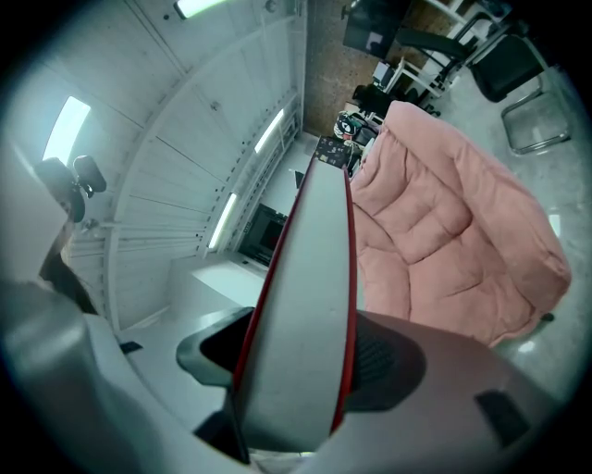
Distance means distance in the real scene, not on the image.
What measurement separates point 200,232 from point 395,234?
125.45 inches

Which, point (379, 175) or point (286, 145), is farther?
point (286, 145)

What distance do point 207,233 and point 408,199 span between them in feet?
10.70

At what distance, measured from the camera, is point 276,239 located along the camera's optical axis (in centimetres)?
453.2

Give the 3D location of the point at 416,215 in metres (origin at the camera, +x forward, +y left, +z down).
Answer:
(0.472, -0.502, -0.104)

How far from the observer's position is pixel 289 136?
390.6 centimetres

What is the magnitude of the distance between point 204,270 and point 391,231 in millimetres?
2919

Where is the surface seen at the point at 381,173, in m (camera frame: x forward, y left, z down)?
(0.501, -0.358, -0.279)

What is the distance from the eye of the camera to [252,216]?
4.26 m

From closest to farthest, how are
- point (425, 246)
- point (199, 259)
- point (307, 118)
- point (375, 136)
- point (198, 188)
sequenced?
1. point (425, 246)
2. point (375, 136)
3. point (198, 188)
4. point (199, 259)
5. point (307, 118)

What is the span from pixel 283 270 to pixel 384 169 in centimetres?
62.4

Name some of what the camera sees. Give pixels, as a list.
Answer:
- pink armchair (445,242)

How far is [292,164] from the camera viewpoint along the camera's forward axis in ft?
13.79

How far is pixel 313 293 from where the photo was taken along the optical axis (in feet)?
0.27

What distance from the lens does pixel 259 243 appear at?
4527 mm

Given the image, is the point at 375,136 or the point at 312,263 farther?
the point at 375,136

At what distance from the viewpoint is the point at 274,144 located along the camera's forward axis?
3427mm

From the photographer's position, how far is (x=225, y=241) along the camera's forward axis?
3.59 meters
